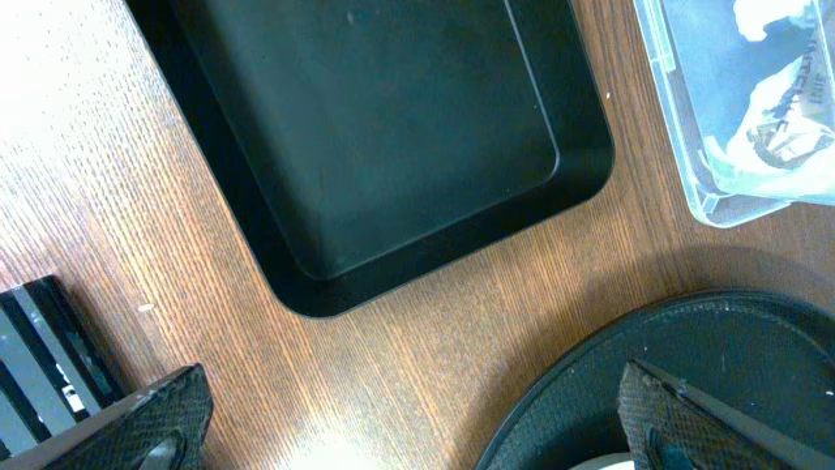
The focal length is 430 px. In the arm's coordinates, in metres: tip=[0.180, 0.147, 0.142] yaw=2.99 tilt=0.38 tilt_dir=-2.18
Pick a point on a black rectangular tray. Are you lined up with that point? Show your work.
Black rectangular tray: at (395, 118)
Going straight down, the gripper lands at: (373, 265)
Offset right in the image: about 0.013 m
Offset up in the image: about 0.082 m
Image right, in the arm's axes = (cos(yaw), sin(yaw)) = (cos(2.99), sin(2.99)) = (-0.989, 0.151)
Image up, in the arm's axes = (-sin(yaw), cos(yaw)) = (-0.151, -0.989)
Move = offset right * image right + offset up * image up = 0.013 * (-0.989, 0.151) + 0.082 * (-0.151, -0.989) = (-0.025, -0.079) m
New position = tip + move = (0.180, 0.147) + (-0.025, -0.079) = (0.155, 0.068) m
Distance to move = sqrt((-0.025)^2 + (-0.079)^2) = 0.083 m
Lined up (within 0.02 m)? 0.083 >= 0.02, so no
